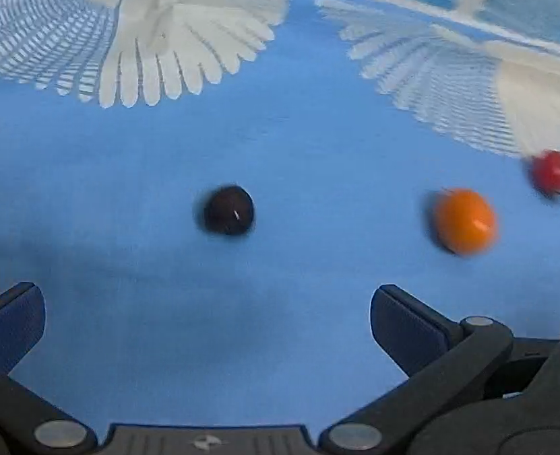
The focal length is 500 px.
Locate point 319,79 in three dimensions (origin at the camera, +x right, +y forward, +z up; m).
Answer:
(0.028, 0.336, 0.102)

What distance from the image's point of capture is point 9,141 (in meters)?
0.272

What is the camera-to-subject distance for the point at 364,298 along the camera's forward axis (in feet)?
0.899

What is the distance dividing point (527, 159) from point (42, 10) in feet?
1.258

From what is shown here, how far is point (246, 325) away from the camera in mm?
256

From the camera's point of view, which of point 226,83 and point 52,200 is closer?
point 52,200

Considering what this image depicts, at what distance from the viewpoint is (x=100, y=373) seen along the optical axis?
0.230 meters

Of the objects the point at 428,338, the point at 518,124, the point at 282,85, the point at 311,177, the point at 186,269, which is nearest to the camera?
the point at 428,338

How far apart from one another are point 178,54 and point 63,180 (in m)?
0.118

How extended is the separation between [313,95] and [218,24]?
0.086 meters

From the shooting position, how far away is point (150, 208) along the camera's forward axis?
10.72 inches

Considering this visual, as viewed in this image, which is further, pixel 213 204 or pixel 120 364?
pixel 213 204

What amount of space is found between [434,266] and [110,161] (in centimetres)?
20.2

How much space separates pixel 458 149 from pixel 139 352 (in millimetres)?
247

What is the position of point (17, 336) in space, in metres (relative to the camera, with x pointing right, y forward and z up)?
(-0.065, 0.112, -0.029)

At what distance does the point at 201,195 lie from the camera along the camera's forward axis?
281 mm

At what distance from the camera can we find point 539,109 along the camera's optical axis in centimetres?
37.4

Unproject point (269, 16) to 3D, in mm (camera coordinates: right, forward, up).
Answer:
(-5, 349, 156)

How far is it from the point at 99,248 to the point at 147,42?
0.153m

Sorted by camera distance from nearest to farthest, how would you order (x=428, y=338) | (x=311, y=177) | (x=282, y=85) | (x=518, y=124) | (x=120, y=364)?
(x=428, y=338) → (x=120, y=364) → (x=311, y=177) → (x=282, y=85) → (x=518, y=124)

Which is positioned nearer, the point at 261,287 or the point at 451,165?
the point at 261,287

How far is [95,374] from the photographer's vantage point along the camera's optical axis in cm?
22.9

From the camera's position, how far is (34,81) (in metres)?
0.292
